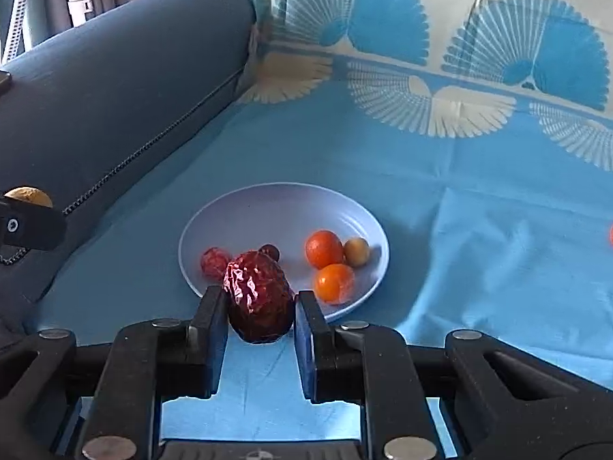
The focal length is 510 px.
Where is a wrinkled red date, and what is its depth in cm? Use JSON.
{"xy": [264, 310], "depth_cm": 12.8}
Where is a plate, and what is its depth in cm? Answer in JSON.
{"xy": [279, 215], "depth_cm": 52.9}
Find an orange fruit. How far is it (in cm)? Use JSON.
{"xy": [324, 249], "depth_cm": 45.6}
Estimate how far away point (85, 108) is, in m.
0.517
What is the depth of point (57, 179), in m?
0.475
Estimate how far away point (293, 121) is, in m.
0.706
